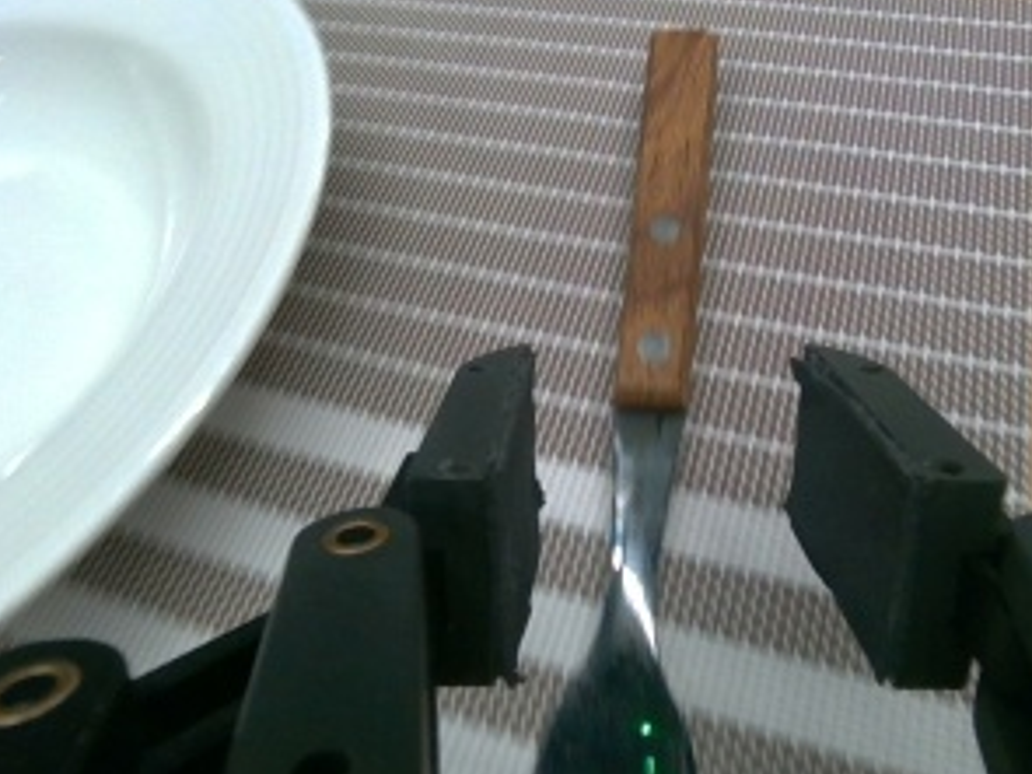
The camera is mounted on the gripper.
Give me the width of the wooden handle, please. Use millimeters. Just the number.
=> 14
